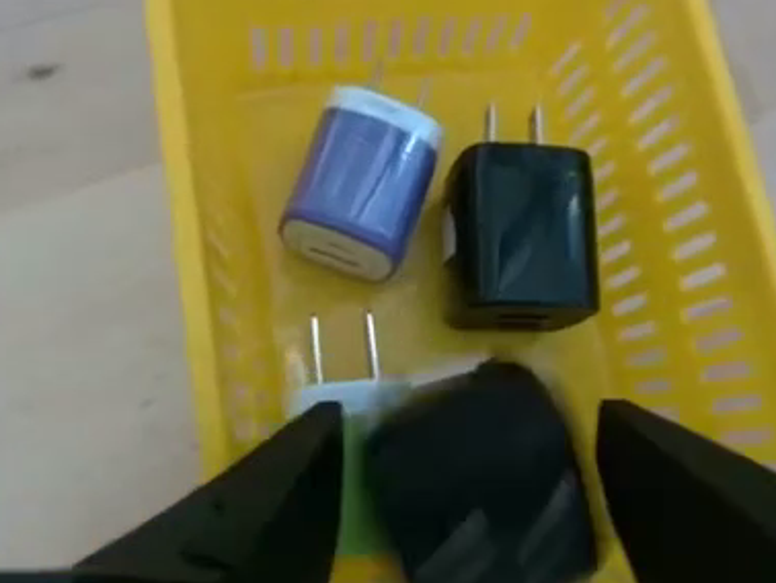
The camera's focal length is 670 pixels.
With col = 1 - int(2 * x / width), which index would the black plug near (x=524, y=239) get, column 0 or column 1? column 0
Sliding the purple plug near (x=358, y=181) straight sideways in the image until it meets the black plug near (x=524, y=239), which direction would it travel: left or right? right
